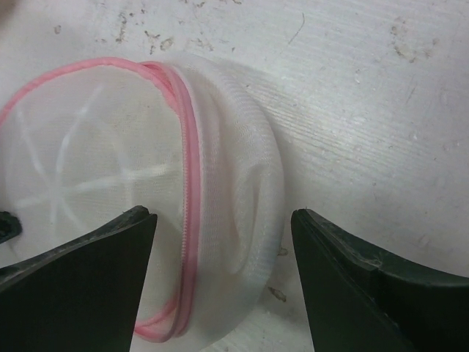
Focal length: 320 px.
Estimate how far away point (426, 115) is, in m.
0.151
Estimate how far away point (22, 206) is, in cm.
18.3
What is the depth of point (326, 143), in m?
0.167
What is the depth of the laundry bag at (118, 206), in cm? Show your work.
True size: about 15.8 cm
Edge pixels: (11, 212), (283, 197)
Size in the image = sqrt((283 - 11)^2 + (212 - 197)^2) = 272 px
Distance from the camera = focal length * true size / size in the image = 320 * 15.8 / 272 = 18.6 cm
